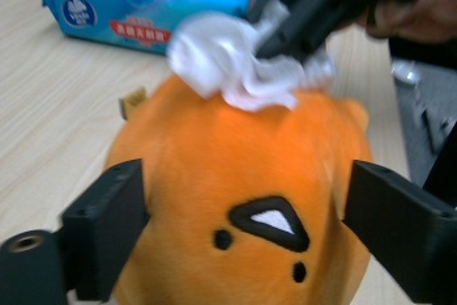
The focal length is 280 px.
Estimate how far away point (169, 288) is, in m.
0.094
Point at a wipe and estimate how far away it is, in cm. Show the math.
Location: (216, 41)
Endpoints: (244, 20), (259, 109)
Size in the image = √((259 − 244)² + (109 − 20)²) = 90 px
Real size ≈ 3.2 cm
Distance from the camera = focal length × real size / size in the image = 280 × 3.2 / 90 = 10.0 cm
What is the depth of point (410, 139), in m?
1.177
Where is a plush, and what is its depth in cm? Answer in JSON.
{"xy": [248, 249], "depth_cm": 8.7}
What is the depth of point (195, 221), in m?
0.097
